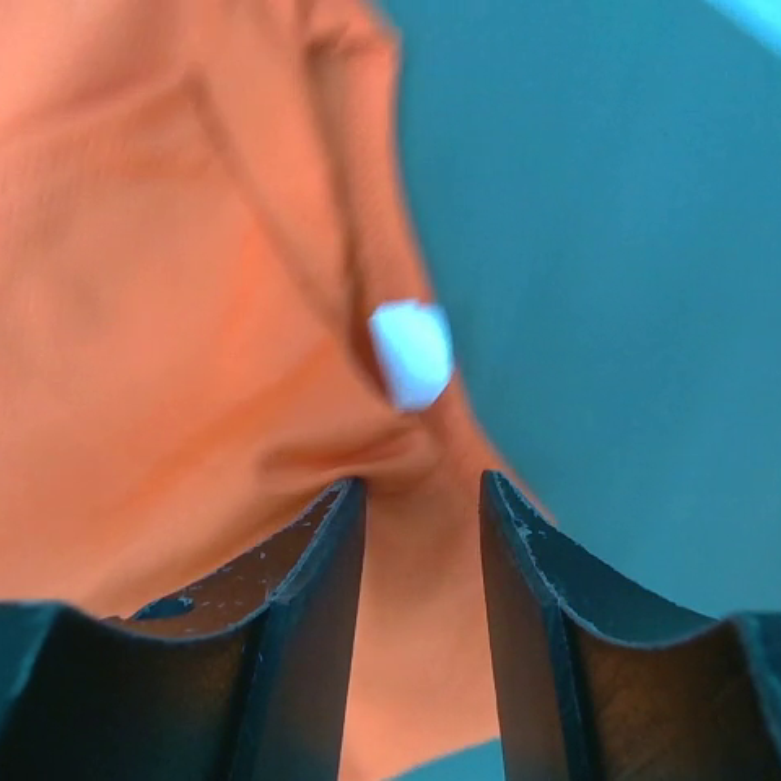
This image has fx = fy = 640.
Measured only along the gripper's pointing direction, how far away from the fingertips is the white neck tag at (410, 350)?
3.3 centimetres.
